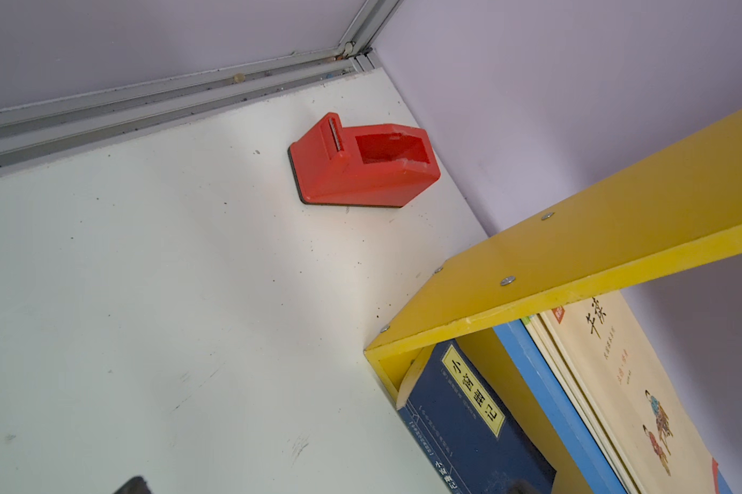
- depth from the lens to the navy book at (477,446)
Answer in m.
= 0.361
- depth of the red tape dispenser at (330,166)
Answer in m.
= 0.322
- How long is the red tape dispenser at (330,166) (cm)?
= 15.5
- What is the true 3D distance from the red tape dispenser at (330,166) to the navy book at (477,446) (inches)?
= 11.5
